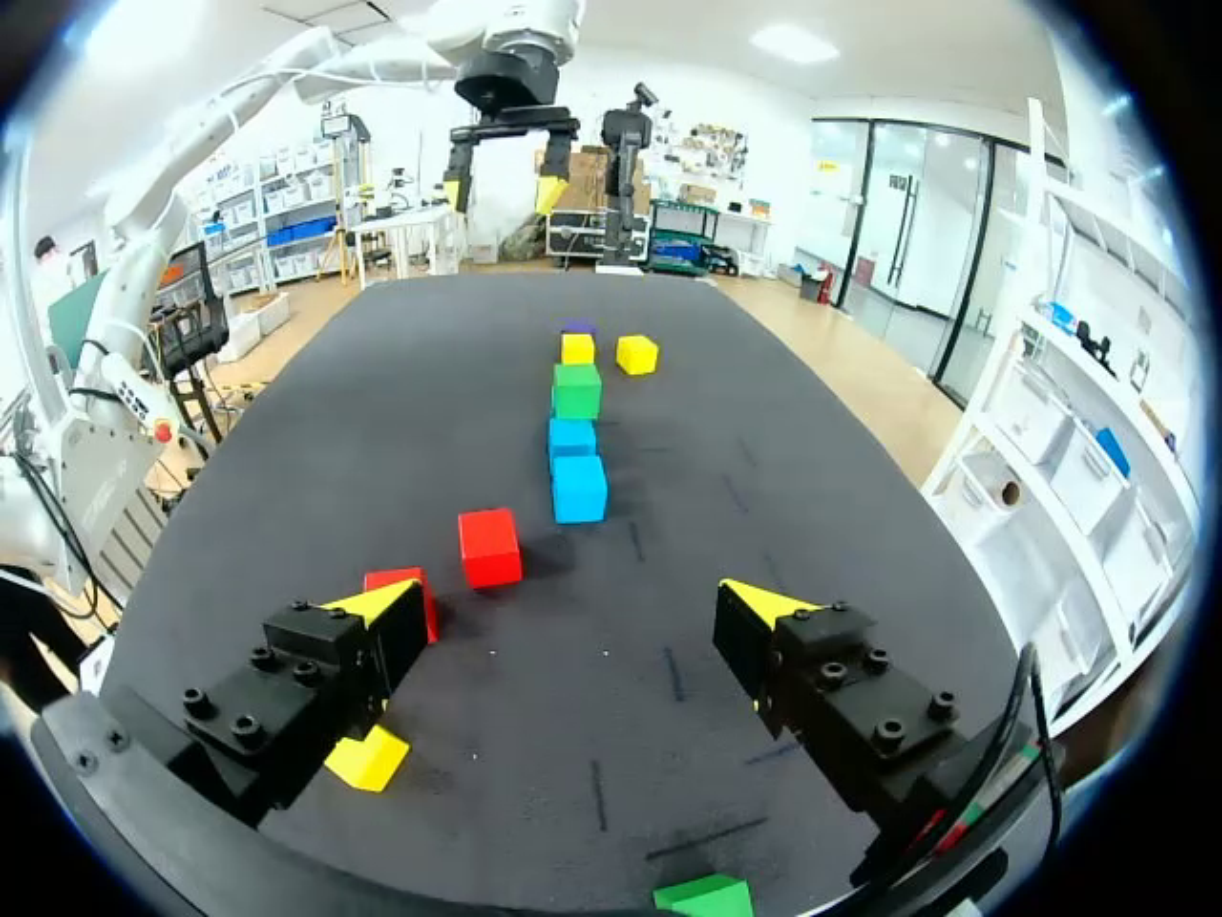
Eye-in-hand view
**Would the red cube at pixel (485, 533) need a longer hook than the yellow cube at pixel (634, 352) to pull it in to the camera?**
no

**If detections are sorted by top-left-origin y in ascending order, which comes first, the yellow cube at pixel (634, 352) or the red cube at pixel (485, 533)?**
the yellow cube

